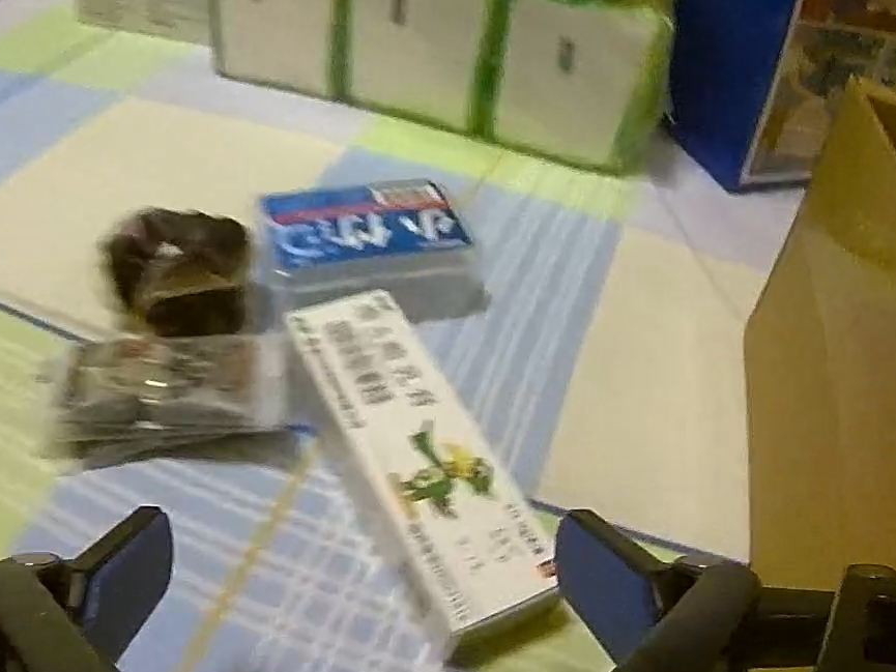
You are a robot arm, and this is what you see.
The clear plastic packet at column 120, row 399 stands 0.021 m high.
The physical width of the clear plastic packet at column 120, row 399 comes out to 0.039 m.
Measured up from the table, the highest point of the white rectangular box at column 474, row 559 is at 0.028 m.
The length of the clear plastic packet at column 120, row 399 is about 0.080 m.
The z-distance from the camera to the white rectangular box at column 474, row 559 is 0.207 m.
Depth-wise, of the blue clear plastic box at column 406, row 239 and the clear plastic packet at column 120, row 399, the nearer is the clear plastic packet.
